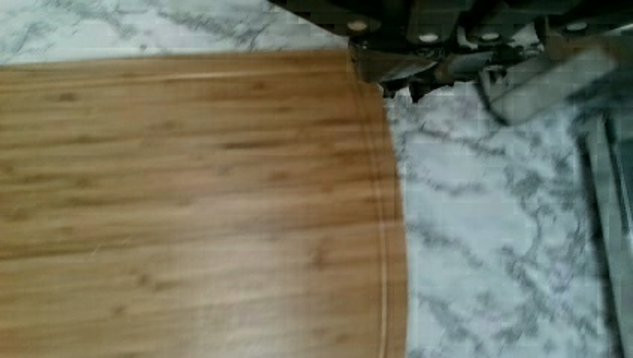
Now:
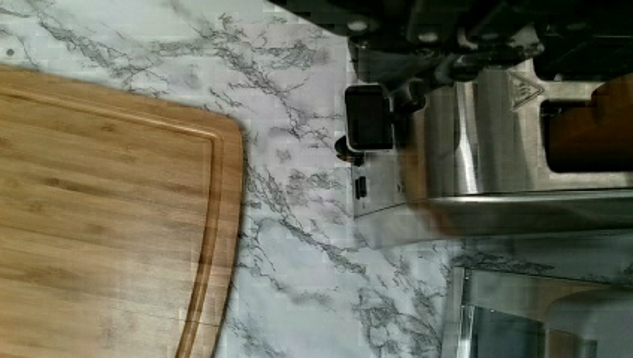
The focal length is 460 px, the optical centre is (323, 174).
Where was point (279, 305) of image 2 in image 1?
[441, 200]
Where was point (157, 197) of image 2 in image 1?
[318, 135]
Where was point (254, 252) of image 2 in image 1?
[407, 161]
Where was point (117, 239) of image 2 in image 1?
[298, 179]
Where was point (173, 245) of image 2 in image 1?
[345, 171]
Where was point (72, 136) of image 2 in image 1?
[230, 103]
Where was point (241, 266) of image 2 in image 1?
[400, 176]
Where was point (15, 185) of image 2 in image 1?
[199, 157]
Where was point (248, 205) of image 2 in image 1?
[389, 123]
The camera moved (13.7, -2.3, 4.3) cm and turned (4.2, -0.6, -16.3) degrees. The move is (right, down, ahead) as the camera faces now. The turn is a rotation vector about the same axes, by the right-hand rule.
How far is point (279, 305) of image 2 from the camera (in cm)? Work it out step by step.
Same point in image 1: (441, 200)
Lens distortion: small
Without the rotation = (441, 200) rotated by (-4.2, 0.6, 16.3) degrees = (430, 267)
Parallax in x = 430 - 279 = 151 px
Pixels from centre = 430 - 323 = 107 px
Depth = (focal length * move right - pixels from centre * move ahead) / parallax = (460 * 13.7 - 107 * 4.3) / 151 = (6302 - 460.1) / 151 = 5841.9 / 151 = 38.7 cm
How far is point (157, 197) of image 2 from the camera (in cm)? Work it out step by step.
Same point in image 1: (318, 135)
Lens distortion: small
Without the rotation = (318, 135) rotated by (-4.2, 0.6, 16.3) degrees = (329, 169)
Parallax in x = 329 - 157 = 172 px
Pixels from centre = 329 - 323 = 6 px
Depth = (focal length * move right - pixels from centre * move ahead) / parallax = (460 * 13.7 - 6 * 4.3) / 172 = (6302 - 25.8) / 172 = 6276.2 / 172 = 36.5 cm
